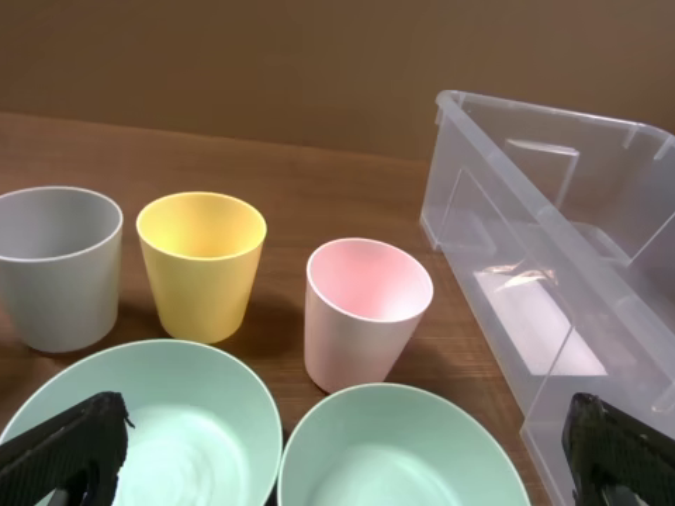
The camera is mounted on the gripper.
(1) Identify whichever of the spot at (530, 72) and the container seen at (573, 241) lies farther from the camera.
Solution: The spot at (530, 72)
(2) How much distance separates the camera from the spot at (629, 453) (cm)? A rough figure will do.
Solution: Approximately 7 centimeters
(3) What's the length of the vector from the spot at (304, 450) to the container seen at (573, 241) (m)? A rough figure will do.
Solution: Approximately 0.19 meters
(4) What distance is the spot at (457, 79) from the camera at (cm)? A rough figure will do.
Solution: Approximately 58 centimeters
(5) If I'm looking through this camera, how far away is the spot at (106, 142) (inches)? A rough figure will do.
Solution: Approximately 20 inches
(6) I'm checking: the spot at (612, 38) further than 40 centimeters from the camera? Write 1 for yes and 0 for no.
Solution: 1
